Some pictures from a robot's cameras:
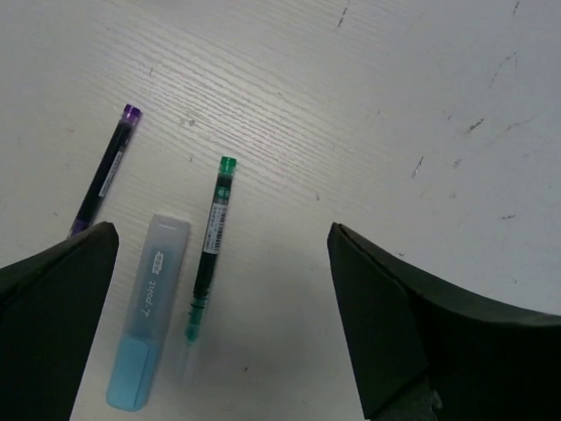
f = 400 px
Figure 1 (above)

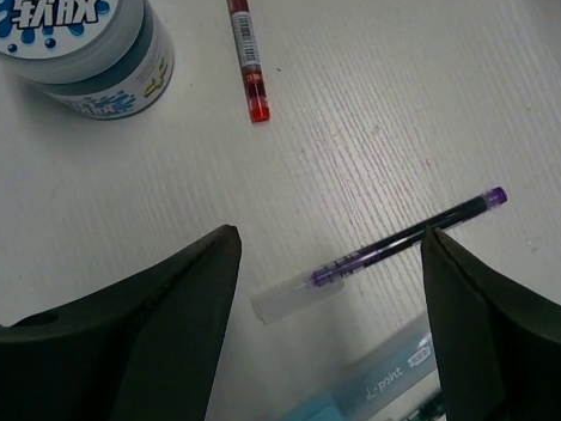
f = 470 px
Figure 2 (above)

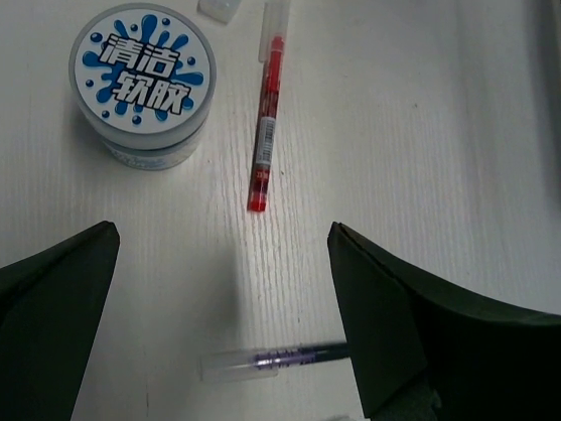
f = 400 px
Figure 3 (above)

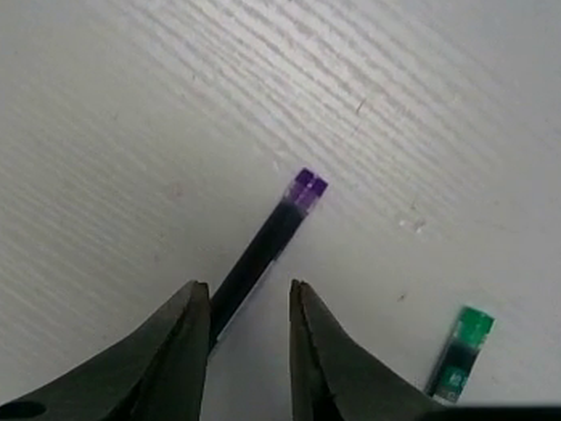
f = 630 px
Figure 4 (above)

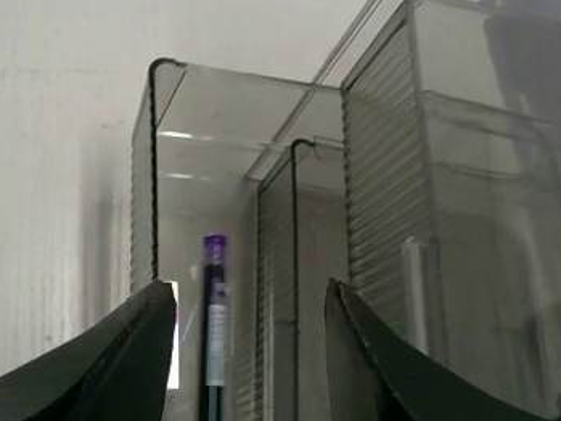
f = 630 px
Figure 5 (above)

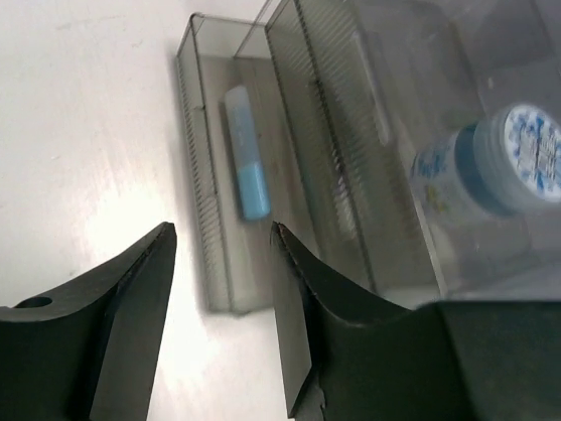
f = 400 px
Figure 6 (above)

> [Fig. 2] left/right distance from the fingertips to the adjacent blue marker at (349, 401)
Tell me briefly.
It's 0.7 cm to the right.
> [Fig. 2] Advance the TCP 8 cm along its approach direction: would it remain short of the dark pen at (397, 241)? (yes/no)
no
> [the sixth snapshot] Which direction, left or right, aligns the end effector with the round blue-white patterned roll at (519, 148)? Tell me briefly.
The round blue-white patterned roll at (519, 148)? right.
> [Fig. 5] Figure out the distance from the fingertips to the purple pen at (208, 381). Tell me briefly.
Around 14.9 cm, I'd say.
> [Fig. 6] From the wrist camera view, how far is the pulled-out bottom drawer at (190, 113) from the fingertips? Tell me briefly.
Around 20.6 cm to the pulled-out bottom drawer at (190, 113).
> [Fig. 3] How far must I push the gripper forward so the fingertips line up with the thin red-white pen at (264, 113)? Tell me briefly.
10.9 cm more.
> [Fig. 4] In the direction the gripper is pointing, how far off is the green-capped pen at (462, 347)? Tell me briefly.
The green-capped pen at (462, 347): 1.4 cm.
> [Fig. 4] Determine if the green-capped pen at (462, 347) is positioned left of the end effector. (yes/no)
no
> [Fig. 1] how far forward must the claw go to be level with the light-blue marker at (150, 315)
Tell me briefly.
About 0.7 cm along the axis.
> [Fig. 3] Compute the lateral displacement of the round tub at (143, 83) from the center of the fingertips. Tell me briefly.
Roughly 3.6 cm to the left.
